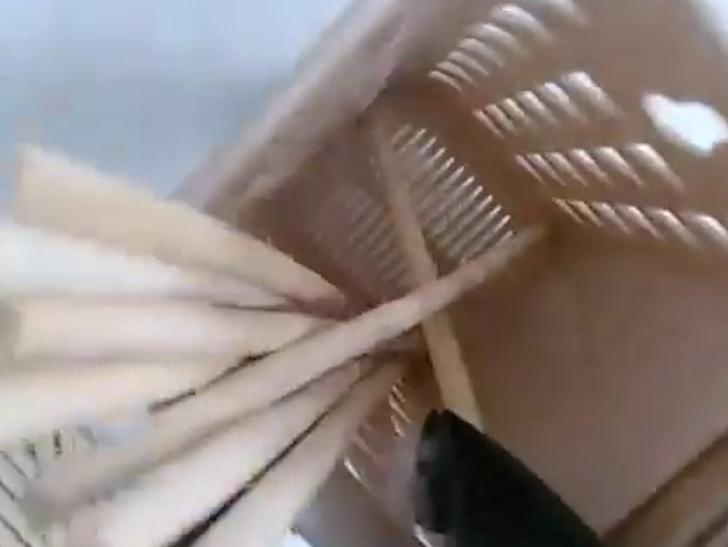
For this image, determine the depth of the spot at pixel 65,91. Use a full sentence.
The distance between the lens and the spot at pixel 65,91 is 0.262 metres.
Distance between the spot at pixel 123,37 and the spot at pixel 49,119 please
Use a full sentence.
The Euclidean distance from the spot at pixel 123,37 to the spot at pixel 49,119 measures 0.038 metres.
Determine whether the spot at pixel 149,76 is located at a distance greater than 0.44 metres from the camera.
No
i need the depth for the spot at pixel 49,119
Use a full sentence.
In camera coordinates, the spot at pixel 49,119 has a depth of 0.261 metres.
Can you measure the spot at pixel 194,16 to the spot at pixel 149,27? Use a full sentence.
The vector from the spot at pixel 194,16 to the spot at pixel 149,27 has a length of 0.016 metres.
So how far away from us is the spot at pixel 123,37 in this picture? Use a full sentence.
The spot at pixel 123,37 has a depth from the camera of 0.269 metres.
